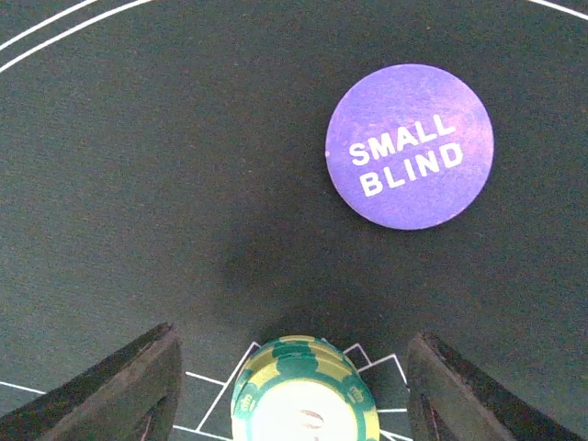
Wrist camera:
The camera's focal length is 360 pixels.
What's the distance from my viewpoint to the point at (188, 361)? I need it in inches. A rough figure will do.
4 inches
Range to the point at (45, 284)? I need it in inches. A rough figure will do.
5 inches
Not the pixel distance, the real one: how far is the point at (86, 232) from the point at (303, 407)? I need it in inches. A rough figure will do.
3 inches
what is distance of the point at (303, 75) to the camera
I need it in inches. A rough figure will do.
4 inches
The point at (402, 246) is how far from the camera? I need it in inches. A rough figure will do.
4 inches
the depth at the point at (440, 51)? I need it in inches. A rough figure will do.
4 inches
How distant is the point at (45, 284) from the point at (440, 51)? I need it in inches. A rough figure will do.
6 inches
